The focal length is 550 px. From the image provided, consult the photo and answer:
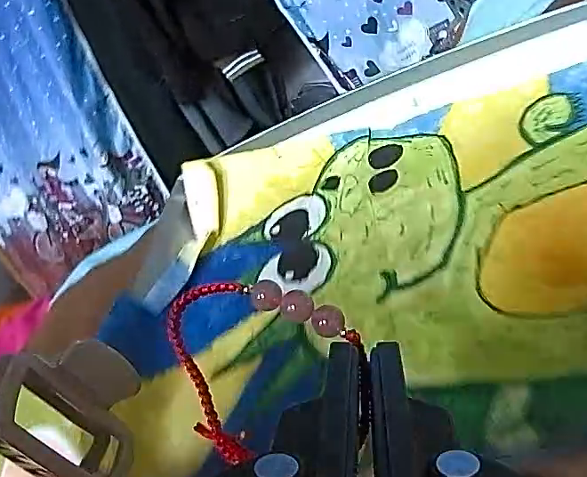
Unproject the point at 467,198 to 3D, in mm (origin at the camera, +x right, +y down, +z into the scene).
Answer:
(94, -21, 284)

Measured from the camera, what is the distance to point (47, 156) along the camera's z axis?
1.187m

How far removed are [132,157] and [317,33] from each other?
0.504 meters

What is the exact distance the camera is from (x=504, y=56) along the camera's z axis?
12.15 inches

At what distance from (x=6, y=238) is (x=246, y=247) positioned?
4.022ft

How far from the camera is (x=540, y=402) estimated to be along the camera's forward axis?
192 millimetres

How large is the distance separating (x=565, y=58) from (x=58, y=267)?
4.611 ft

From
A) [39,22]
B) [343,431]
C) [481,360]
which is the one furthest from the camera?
[39,22]

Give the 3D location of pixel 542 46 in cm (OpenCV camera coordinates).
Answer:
(15.1, -11.8, 29.5)

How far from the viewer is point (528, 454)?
18.0 cm

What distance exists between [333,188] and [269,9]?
766 millimetres

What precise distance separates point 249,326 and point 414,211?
0.119m

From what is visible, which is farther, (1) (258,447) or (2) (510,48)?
(2) (510,48)

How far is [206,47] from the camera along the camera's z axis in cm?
101.7

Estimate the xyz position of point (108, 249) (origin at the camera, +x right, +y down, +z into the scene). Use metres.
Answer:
(-0.208, 0.013, 0.589)

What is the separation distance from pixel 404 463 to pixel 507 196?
0.216m

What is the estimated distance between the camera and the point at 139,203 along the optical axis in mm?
1174

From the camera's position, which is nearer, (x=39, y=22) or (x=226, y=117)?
(x=39, y=22)

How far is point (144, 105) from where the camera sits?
1063 mm

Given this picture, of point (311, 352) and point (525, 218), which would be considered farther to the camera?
point (311, 352)

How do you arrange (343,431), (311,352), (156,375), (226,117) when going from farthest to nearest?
(226,117)
(156,375)
(311,352)
(343,431)

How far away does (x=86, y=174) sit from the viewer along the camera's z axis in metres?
1.193

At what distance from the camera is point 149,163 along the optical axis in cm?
116.8
